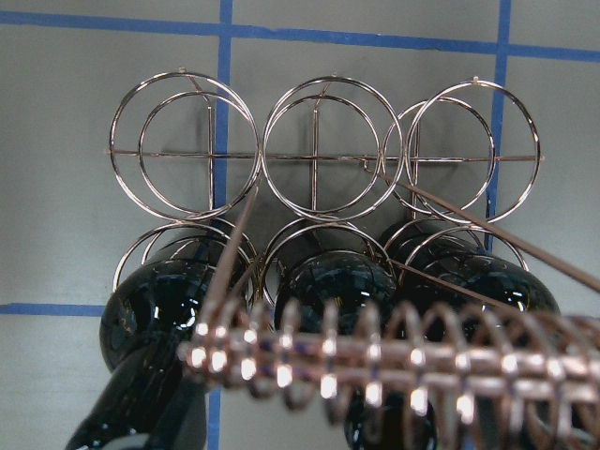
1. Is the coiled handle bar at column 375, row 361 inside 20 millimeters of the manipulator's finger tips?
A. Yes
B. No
B.
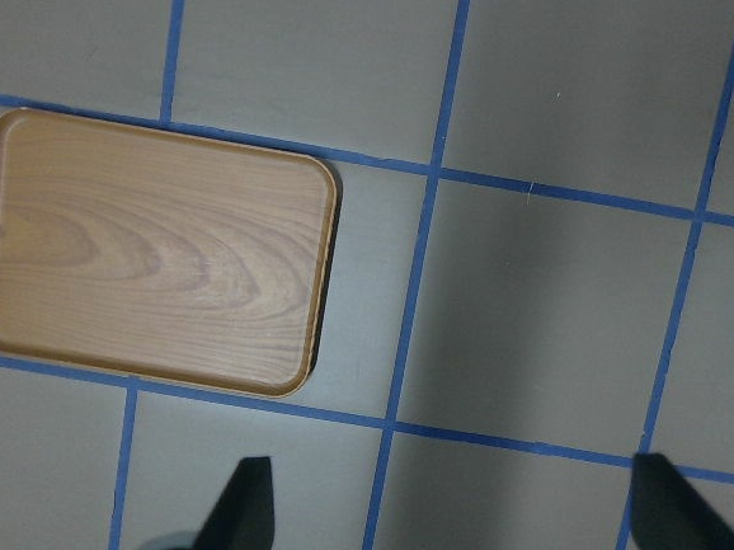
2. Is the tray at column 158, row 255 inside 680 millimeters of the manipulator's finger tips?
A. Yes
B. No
A.
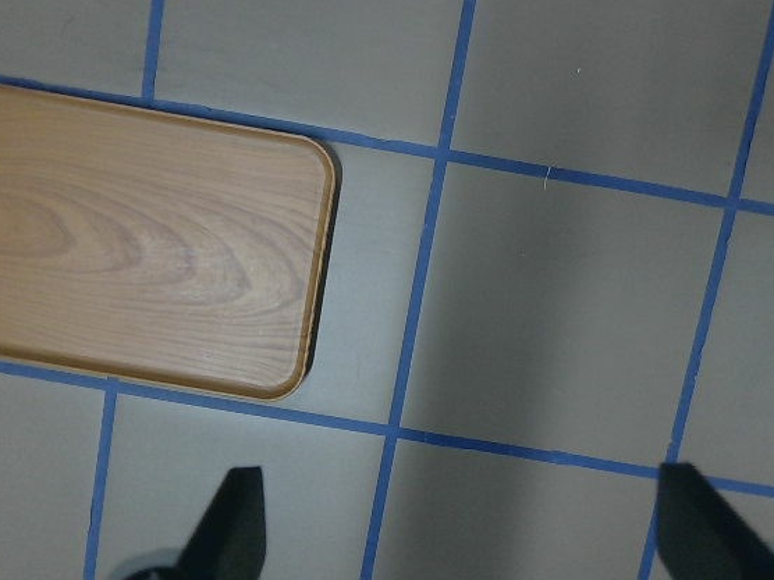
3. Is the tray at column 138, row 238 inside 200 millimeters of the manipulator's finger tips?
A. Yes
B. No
B.
